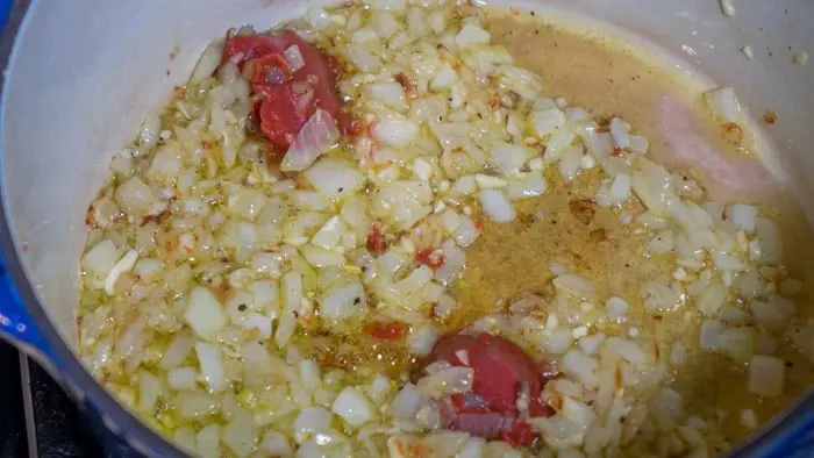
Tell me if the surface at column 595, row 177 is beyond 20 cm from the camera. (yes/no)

Yes

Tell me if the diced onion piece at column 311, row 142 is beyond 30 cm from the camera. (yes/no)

Yes

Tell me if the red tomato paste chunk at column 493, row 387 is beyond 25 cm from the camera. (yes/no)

Yes

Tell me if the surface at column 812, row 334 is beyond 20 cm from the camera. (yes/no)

Yes

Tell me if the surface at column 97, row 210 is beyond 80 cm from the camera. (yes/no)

No

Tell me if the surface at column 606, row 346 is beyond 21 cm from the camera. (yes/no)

Yes

